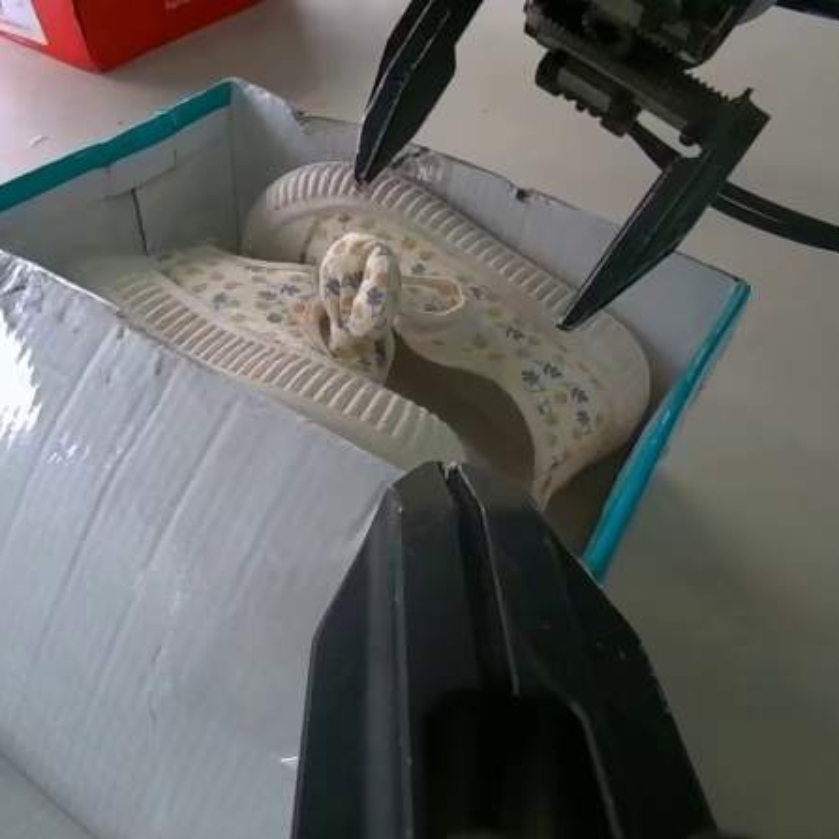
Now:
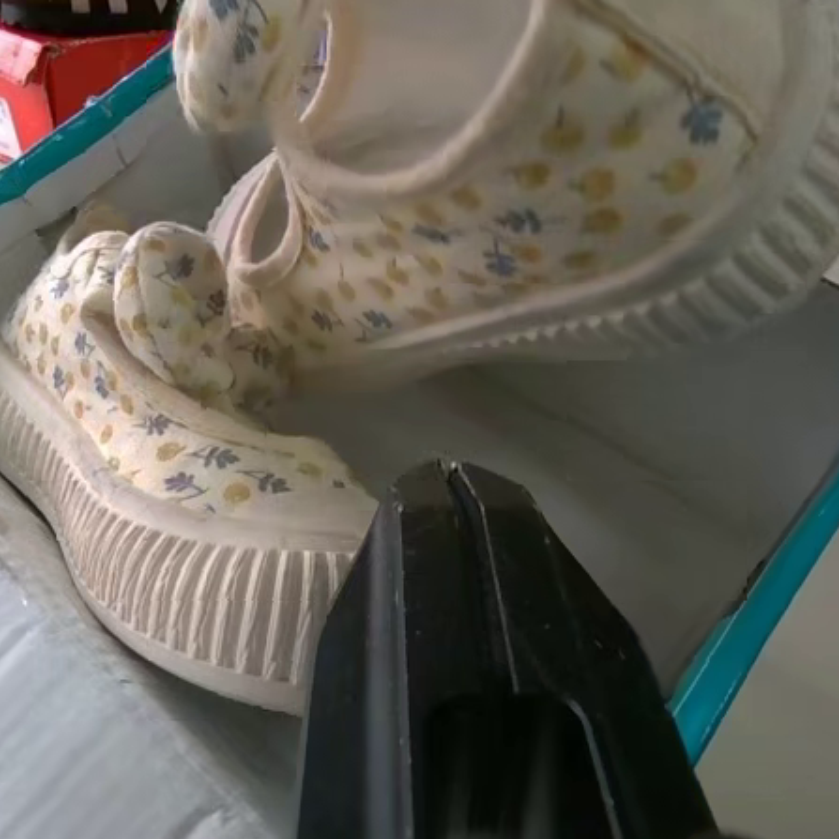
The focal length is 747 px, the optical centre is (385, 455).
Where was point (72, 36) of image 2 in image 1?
out of view
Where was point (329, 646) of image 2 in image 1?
on the gripper
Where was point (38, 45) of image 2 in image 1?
out of view
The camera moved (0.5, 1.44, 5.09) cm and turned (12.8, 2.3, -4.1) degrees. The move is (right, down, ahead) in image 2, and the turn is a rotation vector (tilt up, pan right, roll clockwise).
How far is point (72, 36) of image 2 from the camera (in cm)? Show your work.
In image 1: out of view, so can't triangulate
Depth: about 42.2 cm
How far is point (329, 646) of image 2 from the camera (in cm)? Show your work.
In image 1: it moves with the camera, so can't triangulate
Depth: about 6.7 cm
